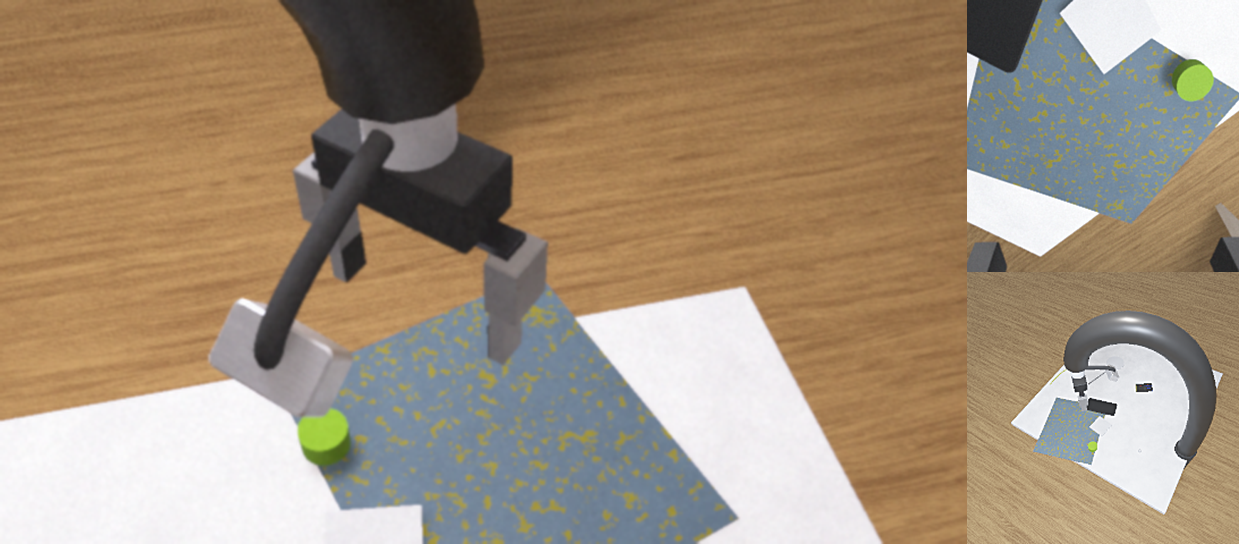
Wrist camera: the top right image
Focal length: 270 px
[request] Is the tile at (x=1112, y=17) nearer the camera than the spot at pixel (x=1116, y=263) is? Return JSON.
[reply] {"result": true}
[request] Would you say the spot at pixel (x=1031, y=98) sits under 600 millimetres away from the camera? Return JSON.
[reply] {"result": true}
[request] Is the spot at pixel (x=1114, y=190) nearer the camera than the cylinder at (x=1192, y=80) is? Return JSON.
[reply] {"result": false}
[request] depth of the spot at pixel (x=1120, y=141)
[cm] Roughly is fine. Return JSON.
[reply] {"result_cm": 36}
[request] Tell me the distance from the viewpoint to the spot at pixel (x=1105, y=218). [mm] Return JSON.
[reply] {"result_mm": 1344}
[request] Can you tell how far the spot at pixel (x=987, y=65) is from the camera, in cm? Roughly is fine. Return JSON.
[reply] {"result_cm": 30}
